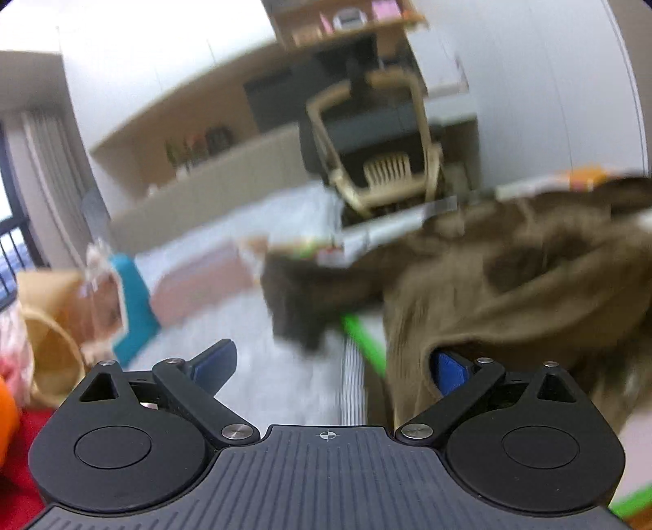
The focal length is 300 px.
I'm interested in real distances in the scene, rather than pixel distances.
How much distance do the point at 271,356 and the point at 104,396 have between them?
27.3 centimetres

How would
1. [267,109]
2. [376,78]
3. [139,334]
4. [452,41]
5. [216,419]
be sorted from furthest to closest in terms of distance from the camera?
[267,109]
[452,41]
[376,78]
[139,334]
[216,419]

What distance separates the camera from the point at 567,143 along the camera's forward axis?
766 millimetres

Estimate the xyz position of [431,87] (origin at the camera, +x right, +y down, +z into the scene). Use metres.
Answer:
(0.607, -1.038, 1.442)

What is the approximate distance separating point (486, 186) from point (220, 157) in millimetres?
1571

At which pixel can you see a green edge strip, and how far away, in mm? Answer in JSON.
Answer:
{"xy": [362, 338], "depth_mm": 299}

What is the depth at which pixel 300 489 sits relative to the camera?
4.4cm

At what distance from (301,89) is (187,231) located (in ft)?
3.656

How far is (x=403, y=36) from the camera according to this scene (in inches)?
54.56

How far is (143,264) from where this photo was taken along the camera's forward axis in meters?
1.292

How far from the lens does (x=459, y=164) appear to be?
1.827 metres

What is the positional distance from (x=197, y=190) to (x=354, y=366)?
1.536m

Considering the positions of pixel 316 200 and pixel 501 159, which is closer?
pixel 316 200

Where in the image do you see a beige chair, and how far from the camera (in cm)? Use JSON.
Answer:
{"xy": [379, 158], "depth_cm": 118.2}

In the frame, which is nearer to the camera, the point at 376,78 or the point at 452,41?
the point at 376,78

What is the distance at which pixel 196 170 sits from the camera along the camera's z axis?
150.1 cm

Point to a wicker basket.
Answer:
(53, 326)

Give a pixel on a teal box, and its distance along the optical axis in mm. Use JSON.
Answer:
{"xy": [130, 301], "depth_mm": 464}

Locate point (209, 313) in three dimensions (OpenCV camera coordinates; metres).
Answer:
(-0.205, 0.080, 0.502)

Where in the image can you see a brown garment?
(509, 285)

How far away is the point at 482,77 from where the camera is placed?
3.726ft

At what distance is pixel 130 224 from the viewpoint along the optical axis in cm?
162.4
